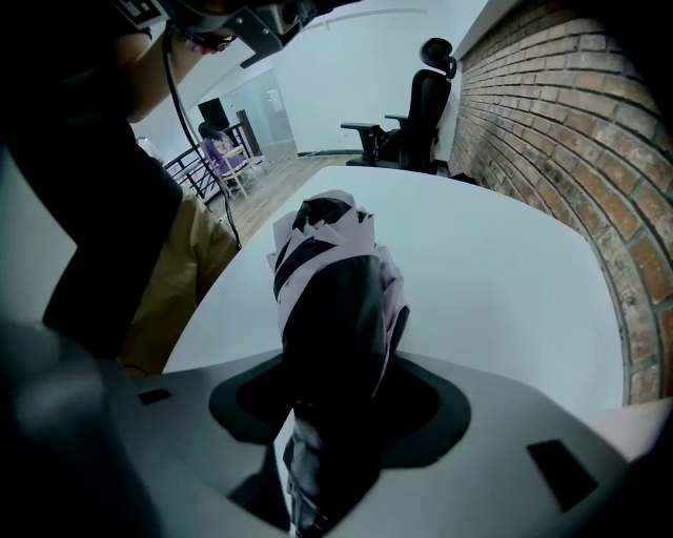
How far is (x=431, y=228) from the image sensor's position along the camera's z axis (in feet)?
0.562

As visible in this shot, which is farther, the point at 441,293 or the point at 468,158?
the point at 468,158

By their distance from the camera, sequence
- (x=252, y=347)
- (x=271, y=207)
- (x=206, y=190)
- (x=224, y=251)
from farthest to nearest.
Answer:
(x=206, y=190) > (x=271, y=207) > (x=224, y=251) > (x=252, y=347)

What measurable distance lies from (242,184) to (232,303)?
2.570 m

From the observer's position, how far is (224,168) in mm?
1449

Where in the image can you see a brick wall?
[589, 158]

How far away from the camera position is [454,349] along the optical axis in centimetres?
9.8

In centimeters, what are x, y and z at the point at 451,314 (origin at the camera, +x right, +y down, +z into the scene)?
(9.5, 3.8, 11.4)

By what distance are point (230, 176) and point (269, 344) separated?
7.160 ft

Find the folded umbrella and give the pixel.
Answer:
(331,284)

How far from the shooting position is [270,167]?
232.0cm

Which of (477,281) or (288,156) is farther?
(288,156)

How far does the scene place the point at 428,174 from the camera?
0.246 meters

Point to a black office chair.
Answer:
(421,100)

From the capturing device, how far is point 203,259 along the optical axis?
235 millimetres

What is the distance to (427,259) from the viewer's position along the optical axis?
5.86 inches

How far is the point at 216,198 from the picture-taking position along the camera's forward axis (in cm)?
212.9

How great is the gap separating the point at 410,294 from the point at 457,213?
0.489ft

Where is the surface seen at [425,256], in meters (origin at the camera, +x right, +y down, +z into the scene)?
(0.089, -0.013, 0.150)

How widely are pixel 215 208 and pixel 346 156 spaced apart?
2.107 meters

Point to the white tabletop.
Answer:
(494, 273)
